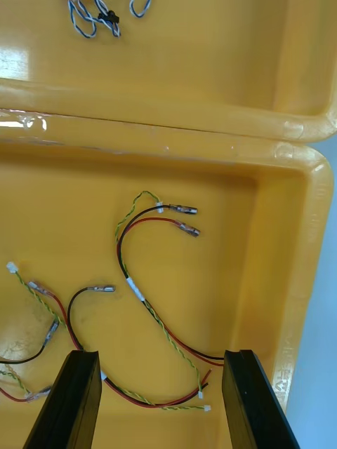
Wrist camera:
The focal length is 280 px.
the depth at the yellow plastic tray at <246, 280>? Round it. roughly 23cm
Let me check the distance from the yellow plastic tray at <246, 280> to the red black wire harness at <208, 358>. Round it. roughly 8cm
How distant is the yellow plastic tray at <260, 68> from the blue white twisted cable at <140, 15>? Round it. roughly 10cm
